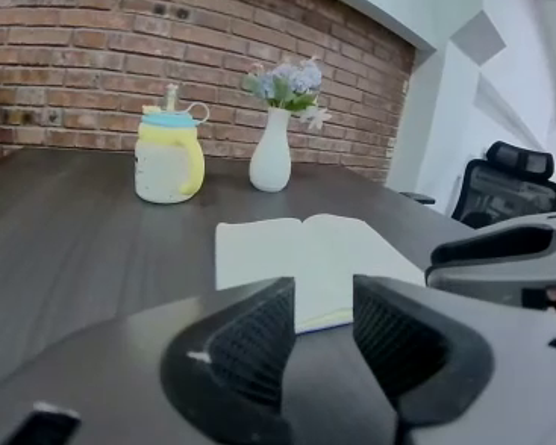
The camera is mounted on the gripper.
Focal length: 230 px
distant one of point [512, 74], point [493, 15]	point [512, 74]
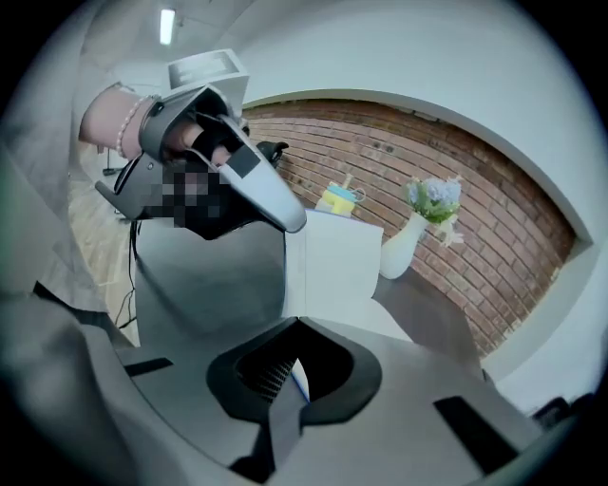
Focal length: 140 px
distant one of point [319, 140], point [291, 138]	point [291, 138]
